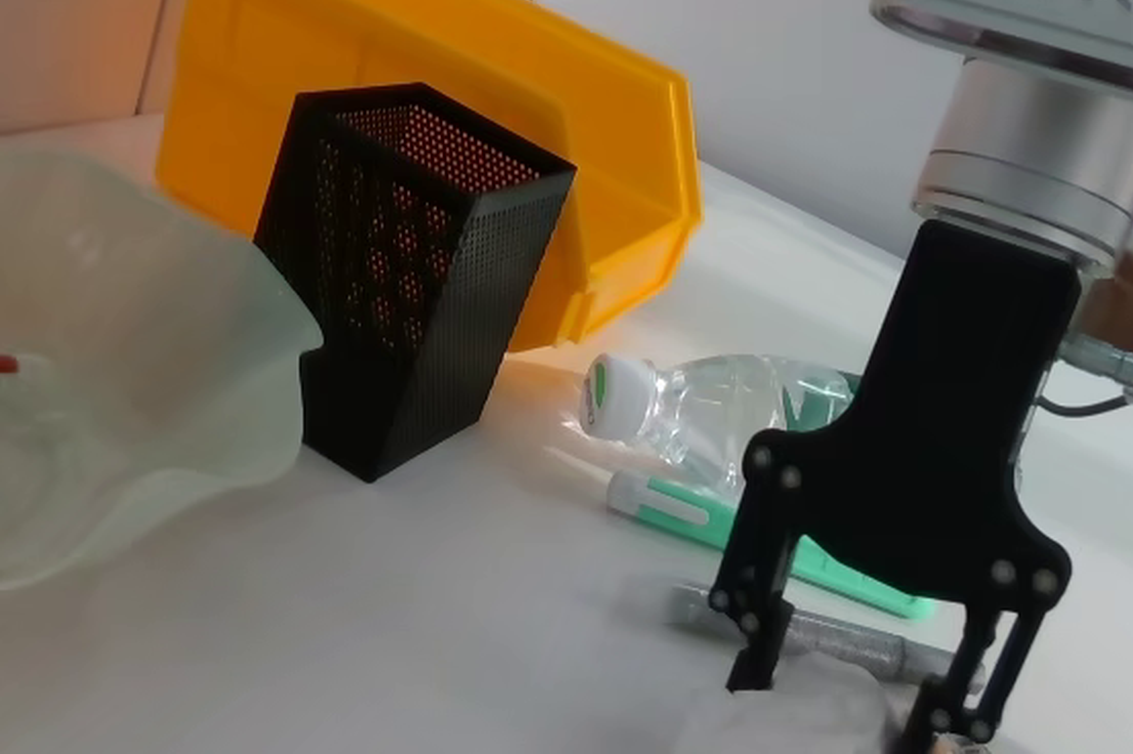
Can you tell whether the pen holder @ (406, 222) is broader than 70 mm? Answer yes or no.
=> yes
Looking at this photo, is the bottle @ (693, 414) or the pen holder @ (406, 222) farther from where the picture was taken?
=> It would be the bottle.
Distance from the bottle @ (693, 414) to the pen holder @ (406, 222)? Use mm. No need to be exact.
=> I'd say 137 mm.
